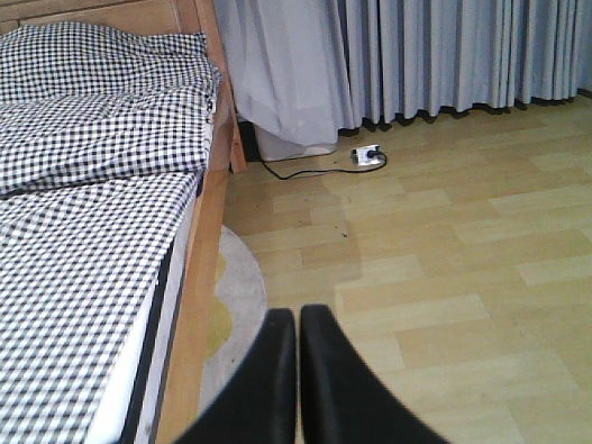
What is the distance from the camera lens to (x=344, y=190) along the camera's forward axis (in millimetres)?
2105

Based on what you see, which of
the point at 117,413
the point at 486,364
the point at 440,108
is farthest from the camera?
the point at 440,108

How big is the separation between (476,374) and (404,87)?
1.477 meters

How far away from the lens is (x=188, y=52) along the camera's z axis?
2030 millimetres

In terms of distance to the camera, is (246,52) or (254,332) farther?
(246,52)

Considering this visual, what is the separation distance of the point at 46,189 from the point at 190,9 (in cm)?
104.2

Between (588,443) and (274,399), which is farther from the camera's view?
(588,443)

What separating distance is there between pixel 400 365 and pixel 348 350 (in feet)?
4.274

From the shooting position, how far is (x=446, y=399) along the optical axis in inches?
48.96

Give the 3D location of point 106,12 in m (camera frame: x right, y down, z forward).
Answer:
(-0.683, -0.754, 2.006)

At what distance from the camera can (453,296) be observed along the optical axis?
1.525 metres

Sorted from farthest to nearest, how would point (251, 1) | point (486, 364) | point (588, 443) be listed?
point (251, 1)
point (486, 364)
point (588, 443)

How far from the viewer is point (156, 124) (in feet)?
4.409

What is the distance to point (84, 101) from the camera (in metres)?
1.533

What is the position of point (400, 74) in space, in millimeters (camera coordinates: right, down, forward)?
(453, -637, 2413)

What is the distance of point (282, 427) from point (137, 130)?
4.323 ft

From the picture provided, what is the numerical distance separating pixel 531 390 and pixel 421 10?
1.631 metres

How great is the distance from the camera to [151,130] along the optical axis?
52.04 inches

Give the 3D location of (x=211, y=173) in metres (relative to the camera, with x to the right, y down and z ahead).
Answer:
(-0.227, -0.131, 1.506)

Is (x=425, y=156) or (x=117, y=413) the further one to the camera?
(x=425, y=156)

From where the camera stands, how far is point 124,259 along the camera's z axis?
0.992 m

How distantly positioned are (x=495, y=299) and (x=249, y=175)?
3.815 ft

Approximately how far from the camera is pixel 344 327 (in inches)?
58.02
